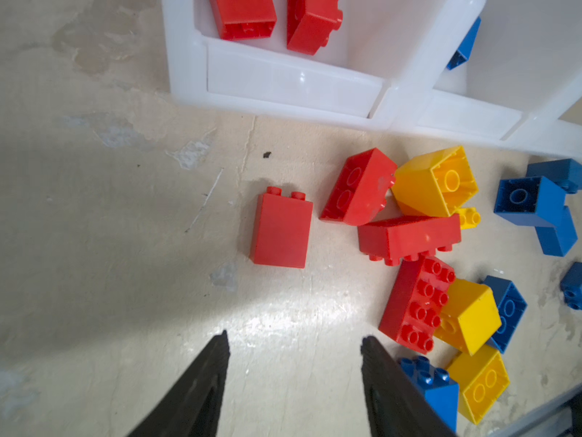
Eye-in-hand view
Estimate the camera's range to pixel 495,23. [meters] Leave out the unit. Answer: 0.183
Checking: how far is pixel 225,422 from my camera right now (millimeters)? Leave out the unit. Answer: 150
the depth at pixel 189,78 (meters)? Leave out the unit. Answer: 0.106
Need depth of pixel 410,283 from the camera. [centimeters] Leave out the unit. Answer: 17.8
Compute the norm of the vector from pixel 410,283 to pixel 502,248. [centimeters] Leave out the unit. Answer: 12.9
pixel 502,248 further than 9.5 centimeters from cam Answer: Yes.
